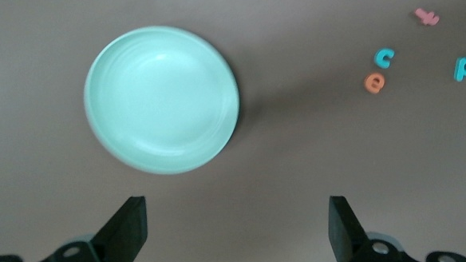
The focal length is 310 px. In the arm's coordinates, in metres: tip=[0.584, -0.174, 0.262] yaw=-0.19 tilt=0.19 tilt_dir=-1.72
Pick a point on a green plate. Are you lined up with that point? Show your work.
Green plate: at (162, 94)
Going straight down, the gripper lands at: (248, 78)
Error right in the image ≈ -0.117 m
Error up in the image ≈ -0.017 m
Image right, in the arm's axes = (cos(yaw), sin(yaw)) = (cos(-0.19), sin(-0.19)) = (0.982, -0.189)
Image up, in the arm's axes = (-sin(yaw), cos(yaw)) = (0.189, 0.982)
Move = error right × image right + error up × image up = -0.117 × (0.982, -0.189) + (-0.017) × (0.189, 0.982) = (-0.118, 0.005) m
Goal = tip + move = (0.584, -0.174) + (-0.118, 0.005) = (0.466, -0.169) m
Distance to move = √((-0.118)² + 0.005²) = 0.118 m
Lined up (within 0.02 m)? 0.118 ≥ 0.02, so no
